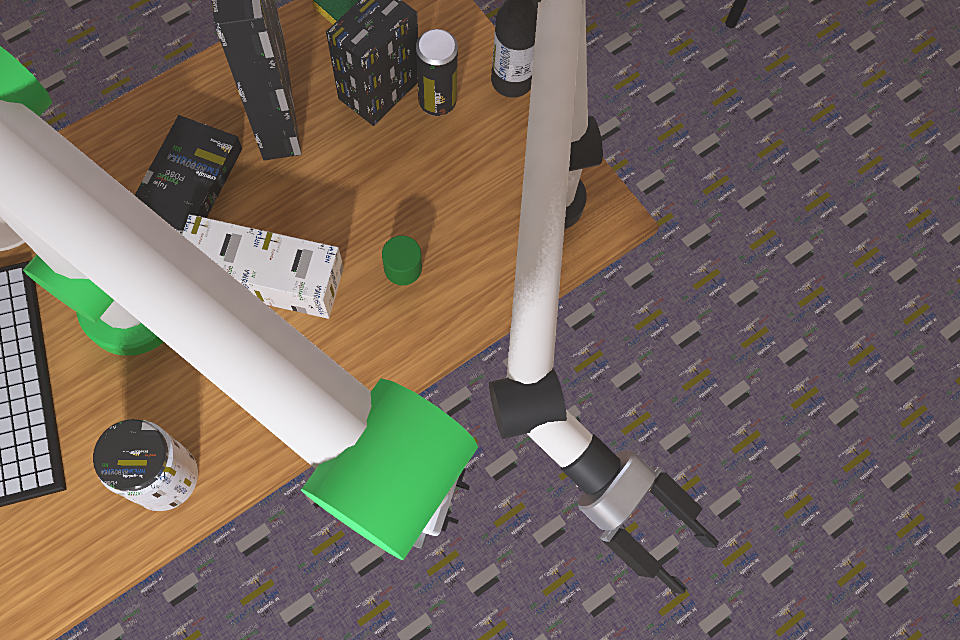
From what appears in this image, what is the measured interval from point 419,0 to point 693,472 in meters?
1.170

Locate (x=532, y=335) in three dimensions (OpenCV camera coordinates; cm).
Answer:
(5.2, 1.5, 99.4)

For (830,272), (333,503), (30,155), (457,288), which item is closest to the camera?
(333,503)

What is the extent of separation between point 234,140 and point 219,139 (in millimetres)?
20

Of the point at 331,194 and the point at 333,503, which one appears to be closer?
the point at 333,503

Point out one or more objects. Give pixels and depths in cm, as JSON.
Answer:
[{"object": "can", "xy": [437, 71], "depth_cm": 127.6}]

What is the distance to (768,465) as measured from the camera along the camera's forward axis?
214.1cm

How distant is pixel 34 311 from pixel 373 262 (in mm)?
427

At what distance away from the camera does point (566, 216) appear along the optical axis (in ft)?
4.287

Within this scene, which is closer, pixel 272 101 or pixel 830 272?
pixel 272 101

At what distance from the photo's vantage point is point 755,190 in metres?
2.347

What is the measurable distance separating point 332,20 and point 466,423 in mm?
990

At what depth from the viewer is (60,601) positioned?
1167 mm

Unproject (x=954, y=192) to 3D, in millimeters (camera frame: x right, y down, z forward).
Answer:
(1113, -299, 2364)

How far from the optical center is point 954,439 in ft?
7.132

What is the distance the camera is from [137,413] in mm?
1240

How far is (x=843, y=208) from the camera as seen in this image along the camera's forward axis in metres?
2.340

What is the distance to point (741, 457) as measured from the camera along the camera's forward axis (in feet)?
7.036
